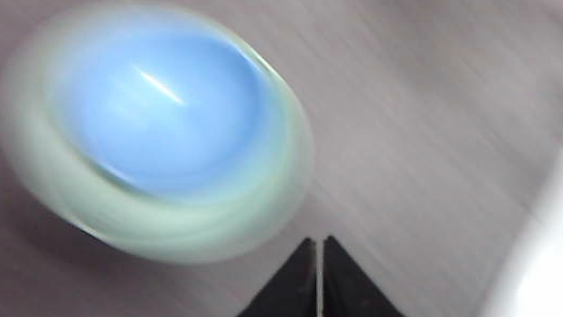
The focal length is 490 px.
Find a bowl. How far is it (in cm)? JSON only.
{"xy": [162, 106], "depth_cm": 35.0}
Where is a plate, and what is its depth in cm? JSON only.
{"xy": [243, 219], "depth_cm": 36.1}
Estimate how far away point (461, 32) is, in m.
0.567
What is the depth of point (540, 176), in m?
0.477
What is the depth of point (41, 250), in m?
0.319
